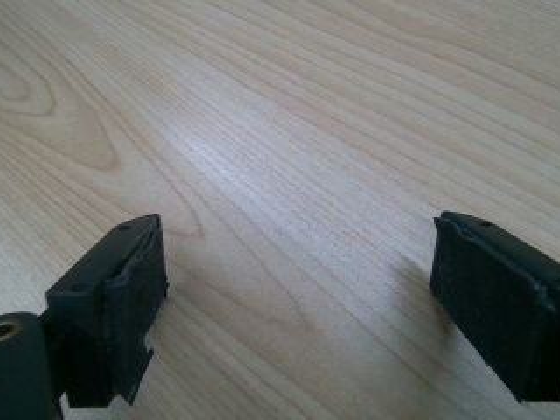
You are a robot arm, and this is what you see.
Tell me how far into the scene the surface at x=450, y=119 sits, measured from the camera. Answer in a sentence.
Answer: That's 13.7 centimeters.
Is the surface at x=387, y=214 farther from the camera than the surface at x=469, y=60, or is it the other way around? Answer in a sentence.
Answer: The surface at x=469, y=60 is deeper.
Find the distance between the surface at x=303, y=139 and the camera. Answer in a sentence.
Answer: I'd say 13.0 centimeters.
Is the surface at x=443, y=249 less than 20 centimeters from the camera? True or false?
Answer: true
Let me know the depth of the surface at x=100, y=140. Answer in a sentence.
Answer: The depth is 12.7 centimeters.
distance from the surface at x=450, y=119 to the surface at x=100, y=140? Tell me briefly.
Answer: approx 12.2 centimeters
